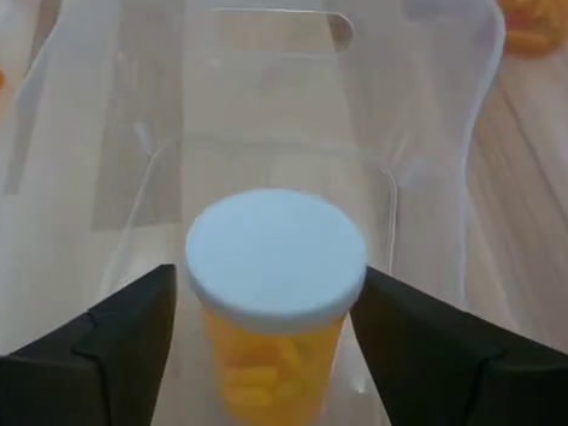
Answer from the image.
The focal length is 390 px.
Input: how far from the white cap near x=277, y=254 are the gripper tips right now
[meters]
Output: approx. 0.02 m
